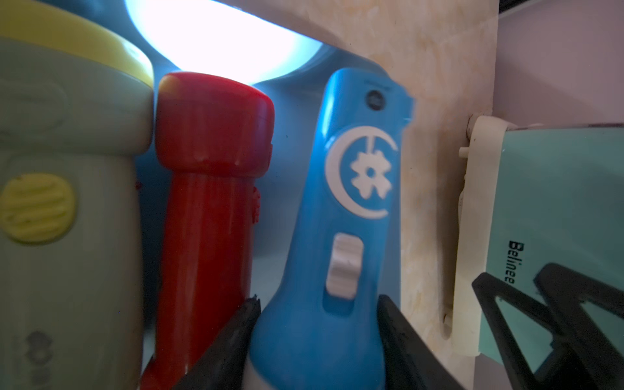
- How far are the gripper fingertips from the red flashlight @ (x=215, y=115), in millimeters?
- 85 mm
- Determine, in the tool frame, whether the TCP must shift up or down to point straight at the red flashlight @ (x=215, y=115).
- up
